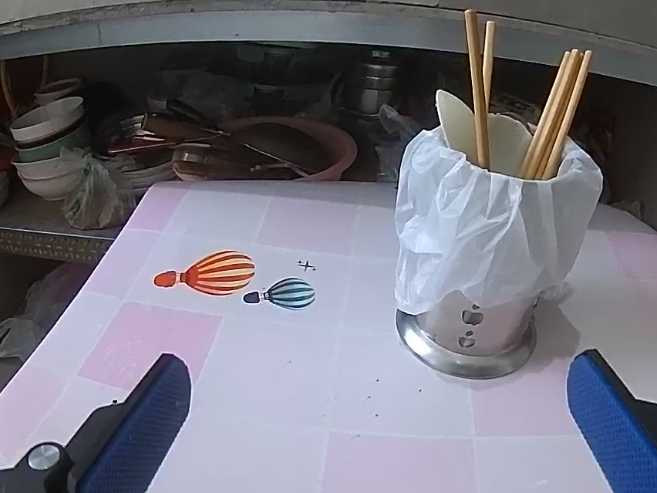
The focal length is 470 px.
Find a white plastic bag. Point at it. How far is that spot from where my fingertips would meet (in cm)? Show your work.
Where the fingertips would meet: at (379, 351), depth ≈ 13.1 cm
White plastic bag: at (499, 240), depth ≈ 27.2 cm
Ahead = object depth - fingertip depth = 27.2 - 13.1 = 14.1 cm
Right of the fingertips ≈ 7.0 cm
Down from the fingertips ≈ -2.7 cm
Total distance = sqrt(ahead^2 + right^2 + down^2) = sqrt(14.1^2 + 7.0^2 + (-2.7)^2) = 16.0 cm
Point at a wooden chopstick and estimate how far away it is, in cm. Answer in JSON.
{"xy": [584, 62], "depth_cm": 31.4}
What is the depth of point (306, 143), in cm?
74.2
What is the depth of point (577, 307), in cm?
42.5
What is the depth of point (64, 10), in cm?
38.0
